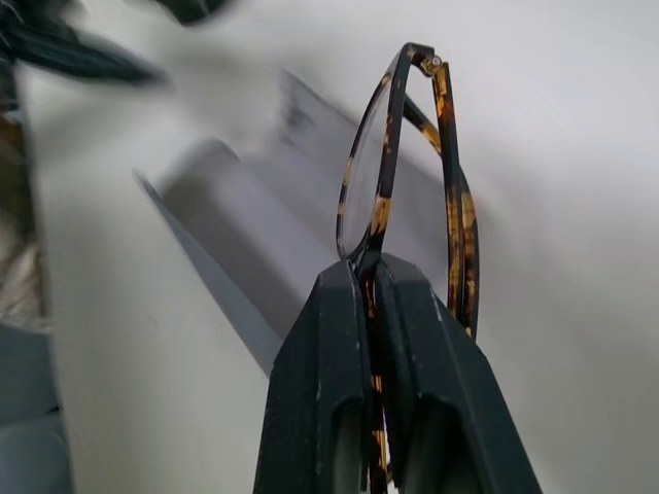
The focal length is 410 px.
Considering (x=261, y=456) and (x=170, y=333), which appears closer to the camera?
(x=261, y=456)

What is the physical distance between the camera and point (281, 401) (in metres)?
0.060

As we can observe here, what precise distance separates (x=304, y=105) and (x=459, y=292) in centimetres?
20.9

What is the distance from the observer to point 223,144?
27.5 cm

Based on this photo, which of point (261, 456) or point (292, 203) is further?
point (292, 203)

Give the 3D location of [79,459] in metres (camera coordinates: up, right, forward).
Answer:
(-0.104, -0.118, 0.194)

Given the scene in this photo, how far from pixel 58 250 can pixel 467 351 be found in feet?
0.933

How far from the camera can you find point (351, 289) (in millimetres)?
74

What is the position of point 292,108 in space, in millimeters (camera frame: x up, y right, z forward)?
(93, -21, 275)

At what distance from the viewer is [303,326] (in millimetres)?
69

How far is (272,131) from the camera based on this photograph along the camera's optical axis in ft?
0.886

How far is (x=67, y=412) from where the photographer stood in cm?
20.8

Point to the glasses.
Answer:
(386,163)

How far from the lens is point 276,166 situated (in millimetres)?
255

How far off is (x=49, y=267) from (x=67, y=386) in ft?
0.287

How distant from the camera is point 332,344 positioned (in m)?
0.063

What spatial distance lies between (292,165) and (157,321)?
0.120m
